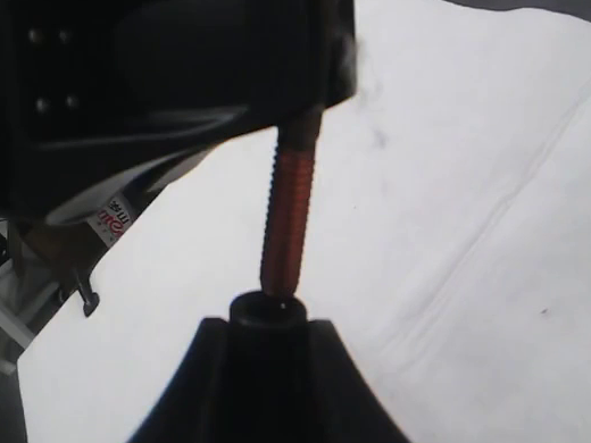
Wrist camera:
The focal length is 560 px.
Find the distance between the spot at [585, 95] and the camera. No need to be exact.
46 centimetres

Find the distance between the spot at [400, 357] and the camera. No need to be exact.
40 centimetres

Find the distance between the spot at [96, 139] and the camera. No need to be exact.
11 centimetres

